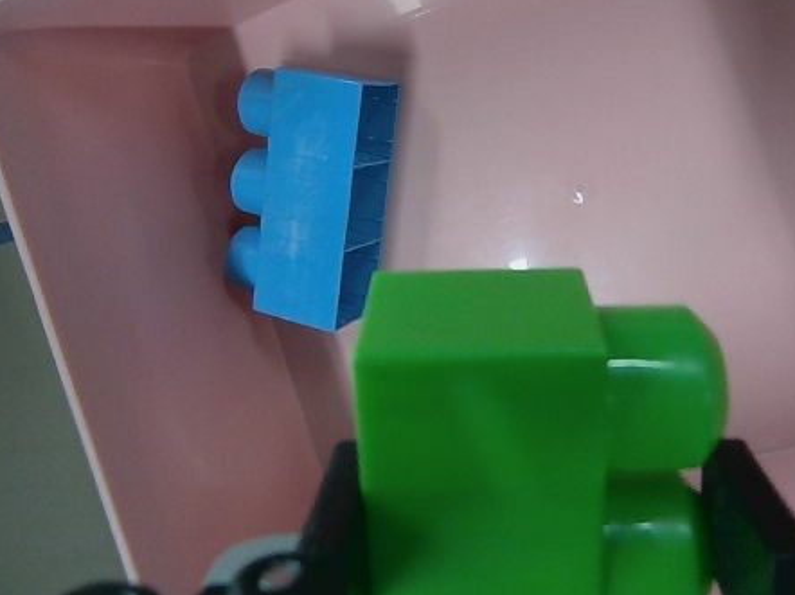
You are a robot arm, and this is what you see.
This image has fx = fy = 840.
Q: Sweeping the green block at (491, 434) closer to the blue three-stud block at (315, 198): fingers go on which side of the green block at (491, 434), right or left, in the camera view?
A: right
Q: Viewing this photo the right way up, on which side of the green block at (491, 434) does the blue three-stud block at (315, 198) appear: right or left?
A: left
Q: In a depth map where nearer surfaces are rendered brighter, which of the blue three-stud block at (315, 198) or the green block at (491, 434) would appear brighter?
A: the green block
